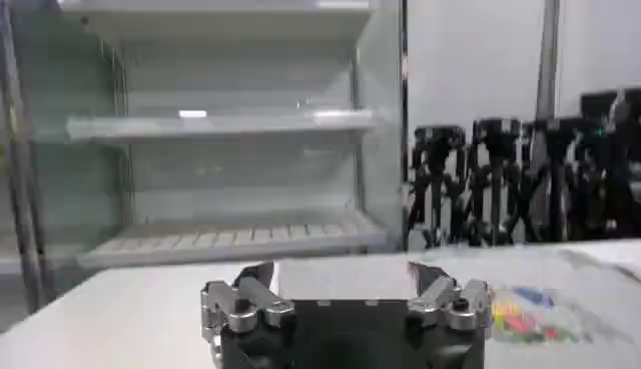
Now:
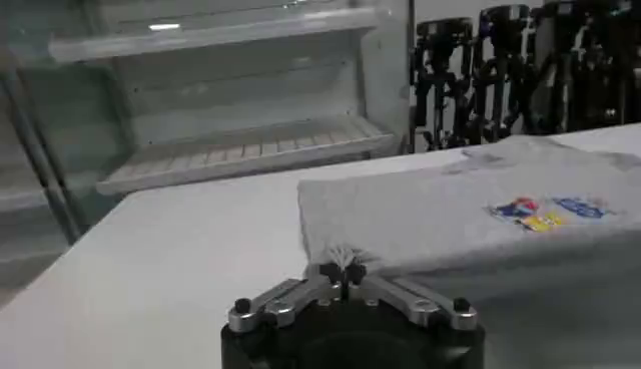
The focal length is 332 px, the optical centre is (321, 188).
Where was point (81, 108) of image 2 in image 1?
[85, 180]
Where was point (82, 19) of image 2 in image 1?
[109, 103]
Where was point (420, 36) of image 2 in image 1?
[418, 139]
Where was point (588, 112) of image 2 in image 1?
[589, 222]
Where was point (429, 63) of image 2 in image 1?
[426, 164]
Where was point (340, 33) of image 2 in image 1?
[343, 131]
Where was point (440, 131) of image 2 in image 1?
[437, 230]
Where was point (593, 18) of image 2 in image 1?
[581, 135]
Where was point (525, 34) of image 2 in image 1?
[518, 143]
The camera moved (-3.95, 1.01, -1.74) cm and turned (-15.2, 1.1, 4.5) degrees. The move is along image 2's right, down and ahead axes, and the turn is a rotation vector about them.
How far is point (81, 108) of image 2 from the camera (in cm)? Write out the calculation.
Same point in image 1: (85, 180)
Lens distortion: small
With the camera's turn undone = (85, 180) rotated by (15.2, -1.1, -4.5) degrees = (63, 109)
Parallax in x = 63 - 81 = -18 px
Pixels from centre = 63 - 321 = -258 px
Depth = (focal length * move right - pixels from centre * move ahead) / parallax = (332 * (-3.95) - (-258) * (-1.74)) / (-18) = (-1311.4 - 448.92) / (-18) = -1760.32 / (-18) = 97.8 cm
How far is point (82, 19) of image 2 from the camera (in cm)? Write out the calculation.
Same point in image 1: (109, 103)
Lens distortion: small
With the camera's turn undone = (109, 103) rotated by (15.2, -1.1, -4.5) degrees = (66, 18)
Parallax in x = 66 - 82 = -16 px
Pixels from centre = 66 - 321 = -255 px
Depth = (focal length * move right - pixels from centre * move ahead) / parallax = (332 * (-3.95) - (-255) * (-1.74)) / (-16) = (-1311.4 - 443.7) / (-16) = -1755.1 / (-16) = 109.7 cm
